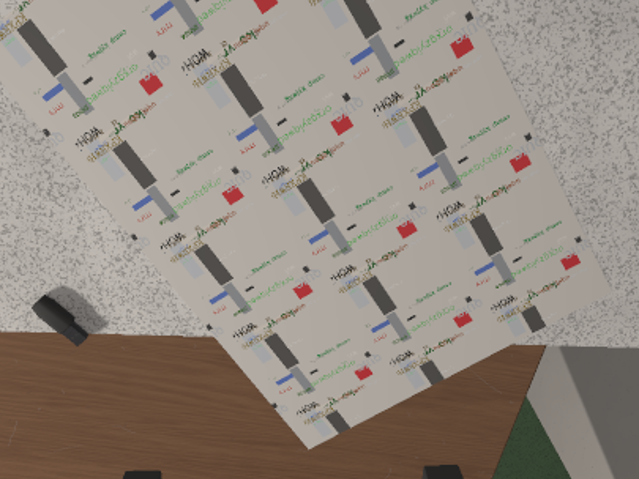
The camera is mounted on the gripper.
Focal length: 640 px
* **depth to the plug located at (59, 319):** 36 centimetres
* **camera range to the surface at (557, 427):** 104 centimetres
* **the surface at (540, 7) depth:** 31 centimetres
* **the plug located at (59, 319) distance from the surface at (470, 233):** 24 centimetres
* **deeper of the surface at (526, 259) and the surface at (262, 43):** The surface at (526, 259)
